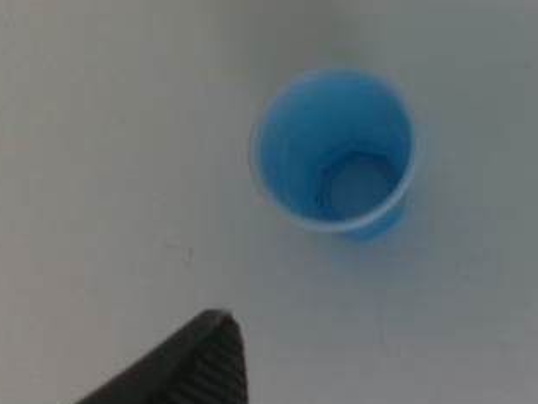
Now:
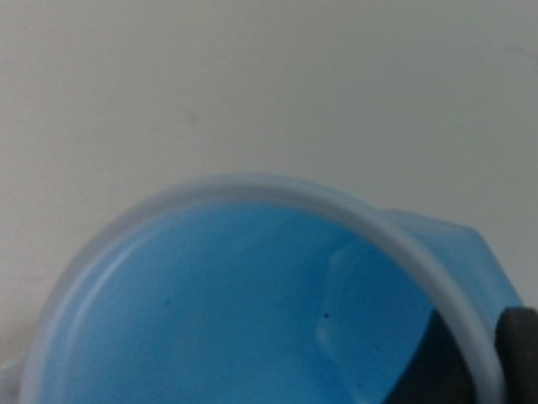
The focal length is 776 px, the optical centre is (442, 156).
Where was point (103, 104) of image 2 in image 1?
out of view
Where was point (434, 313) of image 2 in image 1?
on the gripper
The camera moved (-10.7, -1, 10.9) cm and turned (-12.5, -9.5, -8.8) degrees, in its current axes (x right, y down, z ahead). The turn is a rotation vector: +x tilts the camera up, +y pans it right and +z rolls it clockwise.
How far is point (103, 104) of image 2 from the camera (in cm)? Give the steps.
Same point in image 1: out of view, so can't triangulate
Estimated depth ≈ 33.0 cm
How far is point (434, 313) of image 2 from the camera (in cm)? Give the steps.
Same point in image 1: it moves with the camera, so can't triangulate
Estimated depth ≈ 11.4 cm
